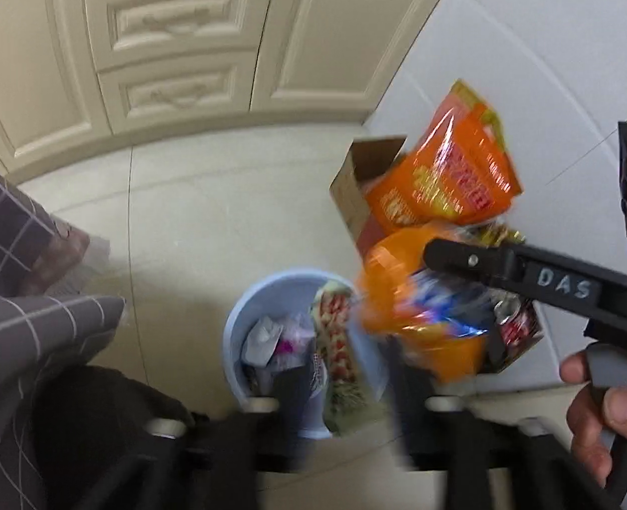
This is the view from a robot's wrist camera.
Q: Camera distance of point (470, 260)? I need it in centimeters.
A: 13.6 centimeters
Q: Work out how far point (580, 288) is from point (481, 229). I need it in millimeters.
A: 570 millimeters
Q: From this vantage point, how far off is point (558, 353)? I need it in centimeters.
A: 48.2 centimeters
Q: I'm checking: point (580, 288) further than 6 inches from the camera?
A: nope
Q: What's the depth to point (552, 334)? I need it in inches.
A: 19.5 inches
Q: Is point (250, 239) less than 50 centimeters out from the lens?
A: nope
